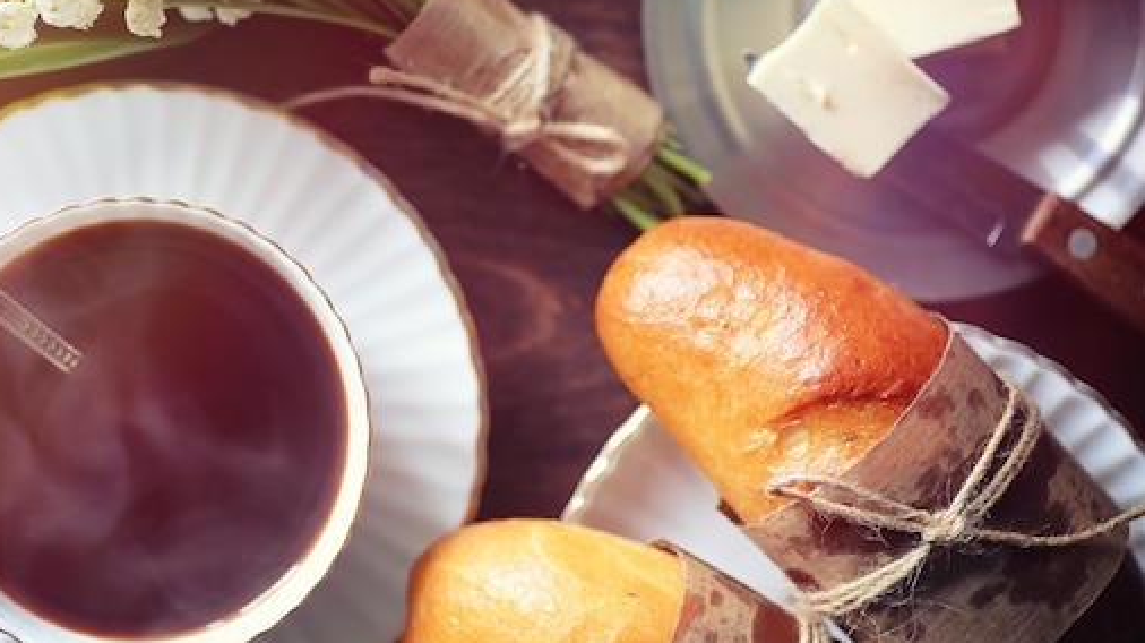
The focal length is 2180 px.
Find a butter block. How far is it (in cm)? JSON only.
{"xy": [847, 87], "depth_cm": 48.6}
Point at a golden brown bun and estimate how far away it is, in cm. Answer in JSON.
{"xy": [763, 349], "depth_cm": 44.0}
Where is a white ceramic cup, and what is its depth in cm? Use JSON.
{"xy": [96, 639], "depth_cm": 44.7}
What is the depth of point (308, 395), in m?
0.461
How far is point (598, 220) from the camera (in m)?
0.510
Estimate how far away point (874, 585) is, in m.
0.442
